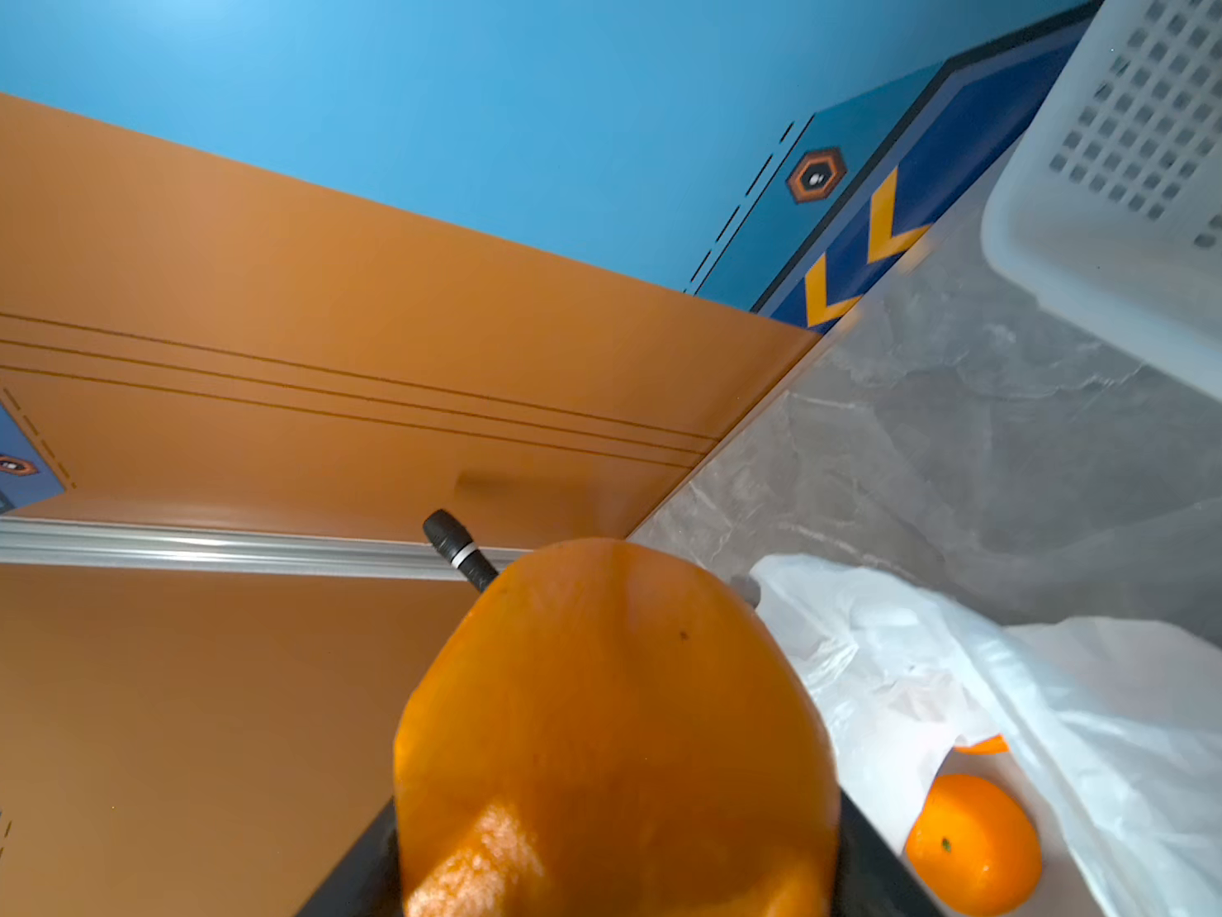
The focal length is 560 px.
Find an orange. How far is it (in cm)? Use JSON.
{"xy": [619, 793], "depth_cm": 6.7}
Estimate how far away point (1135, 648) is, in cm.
24.3
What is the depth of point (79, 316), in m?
0.476
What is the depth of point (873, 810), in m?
0.349
